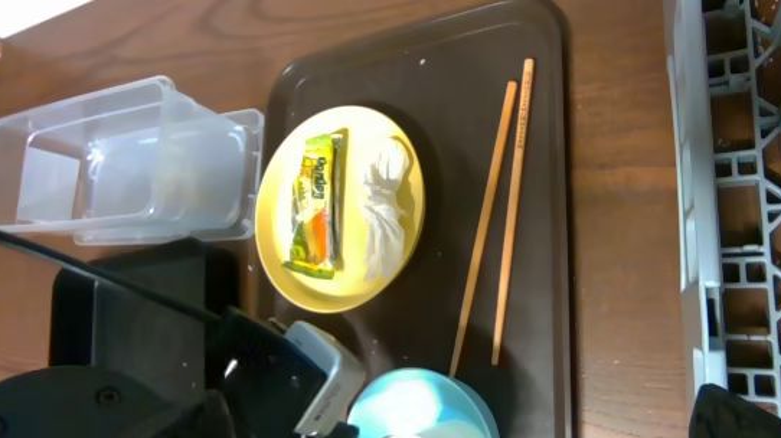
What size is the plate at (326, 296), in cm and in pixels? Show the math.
Real size ≈ 18.2 cm
Opposite edges: (340, 107), (340, 310)
Size in the image = 310 − 107 = 203 px
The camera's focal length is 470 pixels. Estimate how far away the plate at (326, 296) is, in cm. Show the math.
Depth = focal length × real size / size in the image = 470 × 18.2 / 203 = 42.1 cm
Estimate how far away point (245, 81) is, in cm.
50.9
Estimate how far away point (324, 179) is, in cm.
42.9
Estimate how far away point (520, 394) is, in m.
0.343
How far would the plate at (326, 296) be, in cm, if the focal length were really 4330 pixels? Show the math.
Depth = focal length × real size / size in the image = 4330 × 18.2 / 203 = 388.2 cm
